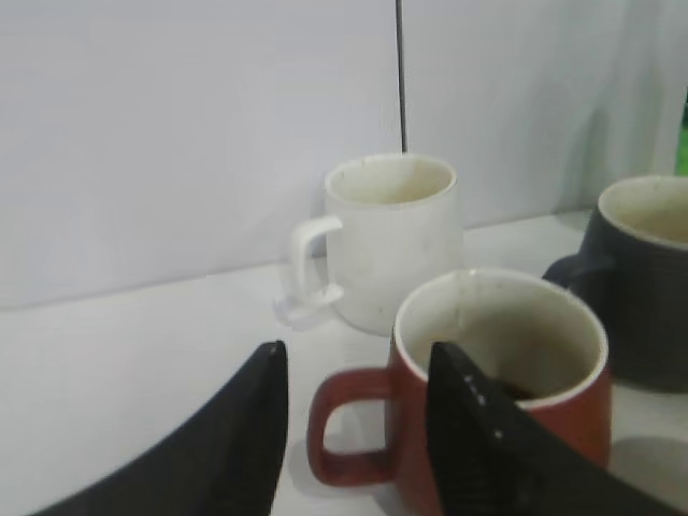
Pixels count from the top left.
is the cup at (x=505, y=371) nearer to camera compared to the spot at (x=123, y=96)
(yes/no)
yes

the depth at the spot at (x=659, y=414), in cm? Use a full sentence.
The camera sees the spot at (x=659, y=414) at a depth of 25.8 centimetres.

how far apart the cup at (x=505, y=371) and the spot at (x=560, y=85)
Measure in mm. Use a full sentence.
distance from the cup at (x=505, y=371) to the spot at (x=560, y=85) is roughly 248 millimetres

